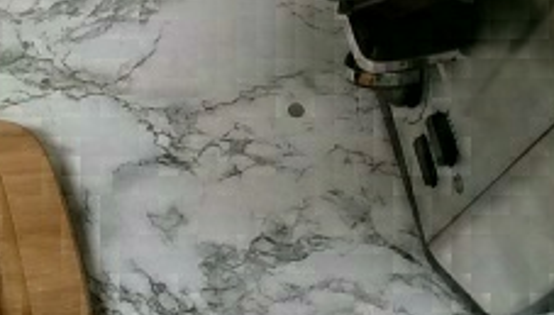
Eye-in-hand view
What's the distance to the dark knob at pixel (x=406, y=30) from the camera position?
20.0 centimeters
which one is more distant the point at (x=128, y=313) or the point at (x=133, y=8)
the point at (x=133, y=8)
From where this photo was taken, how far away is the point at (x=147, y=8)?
29.7 centimeters
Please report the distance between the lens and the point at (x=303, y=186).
27.4 centimeters
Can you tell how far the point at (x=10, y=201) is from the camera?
24.0 centimeters
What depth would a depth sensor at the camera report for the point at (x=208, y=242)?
26.2 centimeters
